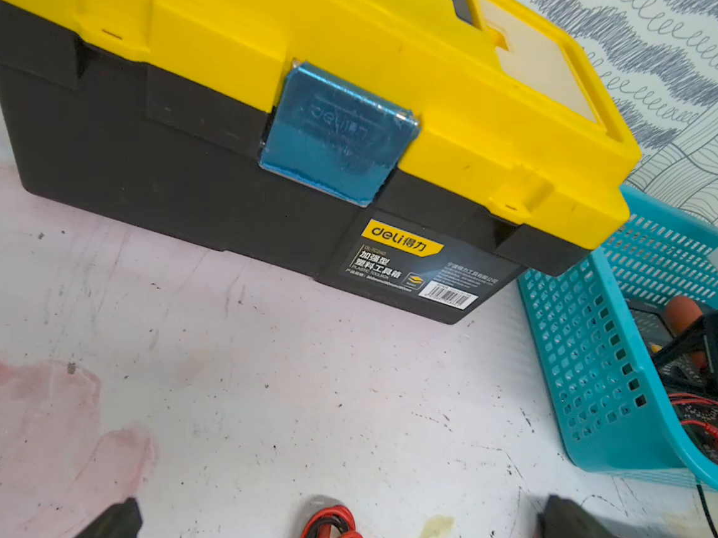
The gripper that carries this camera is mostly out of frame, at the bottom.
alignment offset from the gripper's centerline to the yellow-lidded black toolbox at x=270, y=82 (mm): left by 32; up by 79
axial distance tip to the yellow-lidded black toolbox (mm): 144
